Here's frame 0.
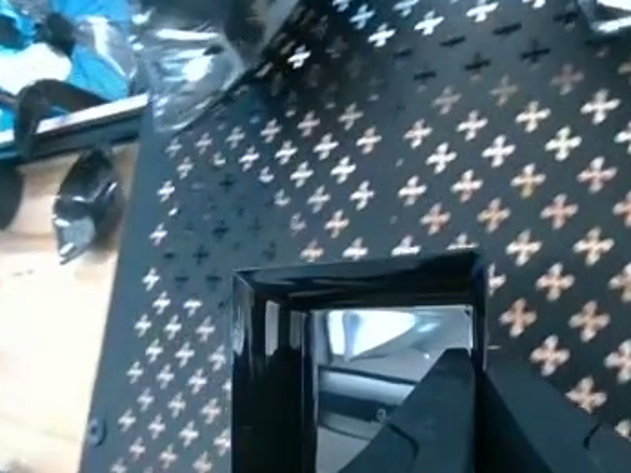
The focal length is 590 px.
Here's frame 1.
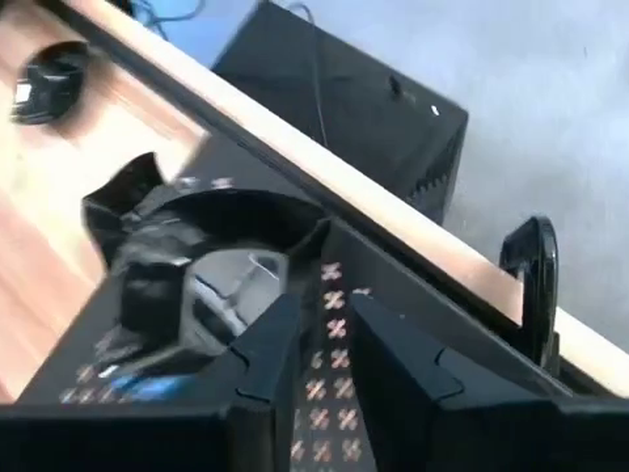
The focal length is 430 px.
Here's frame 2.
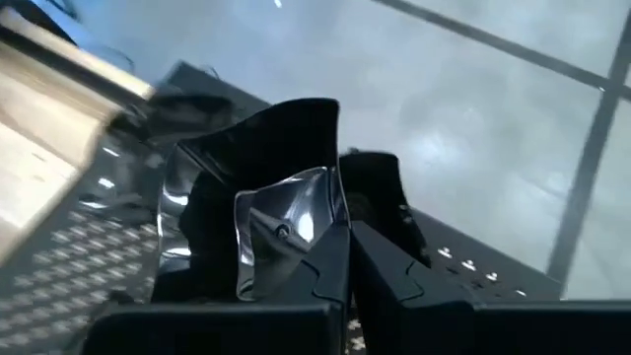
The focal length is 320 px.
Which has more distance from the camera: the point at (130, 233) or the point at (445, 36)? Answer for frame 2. The point at (445, 36)
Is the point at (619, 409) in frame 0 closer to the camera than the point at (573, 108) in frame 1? Yes
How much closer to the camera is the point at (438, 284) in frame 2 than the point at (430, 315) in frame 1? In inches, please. 3.8in
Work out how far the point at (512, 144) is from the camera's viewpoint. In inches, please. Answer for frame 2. 38.5in
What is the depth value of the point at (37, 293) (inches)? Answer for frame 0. 23.4in
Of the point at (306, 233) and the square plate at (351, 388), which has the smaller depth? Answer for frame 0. The square plate at (351, 388)
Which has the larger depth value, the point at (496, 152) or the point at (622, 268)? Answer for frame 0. The point at (496, 152)
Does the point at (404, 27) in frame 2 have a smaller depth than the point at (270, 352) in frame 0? No
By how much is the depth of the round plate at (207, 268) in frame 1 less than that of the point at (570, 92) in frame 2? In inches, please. 34.1in
